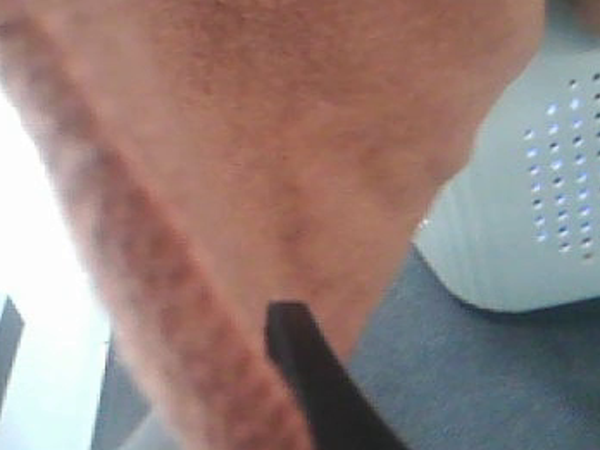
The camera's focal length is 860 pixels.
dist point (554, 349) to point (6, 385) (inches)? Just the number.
12.9
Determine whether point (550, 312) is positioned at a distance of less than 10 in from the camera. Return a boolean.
False
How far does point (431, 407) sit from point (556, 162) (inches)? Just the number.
5.3
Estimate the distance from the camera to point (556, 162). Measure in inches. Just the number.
14.9
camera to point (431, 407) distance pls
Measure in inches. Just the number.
17.0
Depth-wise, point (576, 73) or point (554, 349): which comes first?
point (576, 73)
